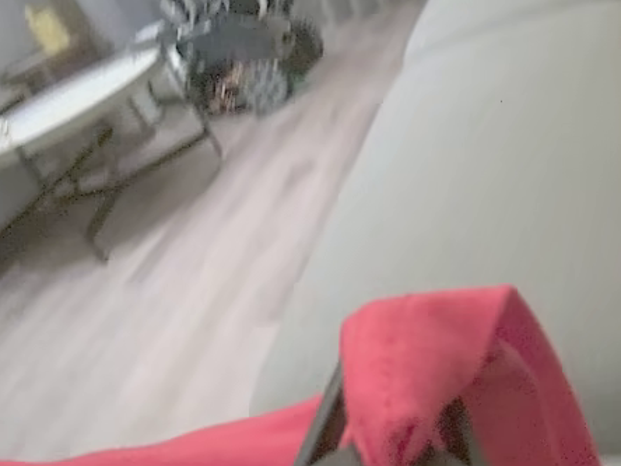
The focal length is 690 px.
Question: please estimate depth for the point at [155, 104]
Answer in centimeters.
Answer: Depth: 374.5 centimeters.

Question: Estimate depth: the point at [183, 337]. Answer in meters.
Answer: Roughly 1.739 meters from the viewpoint.

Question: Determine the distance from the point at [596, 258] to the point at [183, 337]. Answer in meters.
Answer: It's about 1.207 meters.

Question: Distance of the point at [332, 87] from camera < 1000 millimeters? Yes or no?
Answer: no

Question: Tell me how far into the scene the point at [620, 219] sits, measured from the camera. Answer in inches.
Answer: I'd say 30.7 inches.

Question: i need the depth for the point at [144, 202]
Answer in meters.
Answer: About 2.724 meters.

